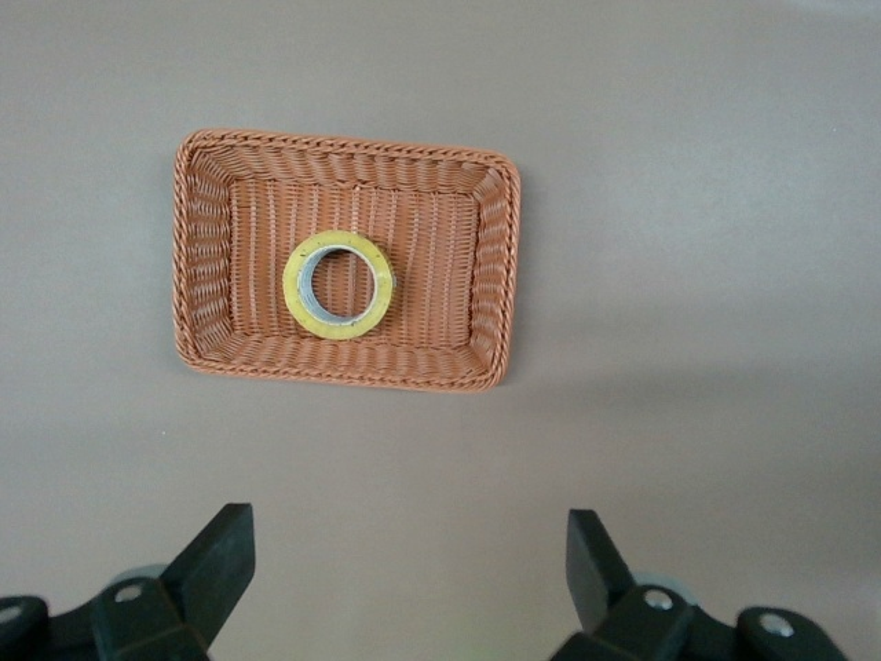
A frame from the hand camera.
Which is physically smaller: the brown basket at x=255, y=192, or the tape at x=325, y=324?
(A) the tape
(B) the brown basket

(A) the tape

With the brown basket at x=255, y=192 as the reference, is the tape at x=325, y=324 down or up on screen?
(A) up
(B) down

(B) down

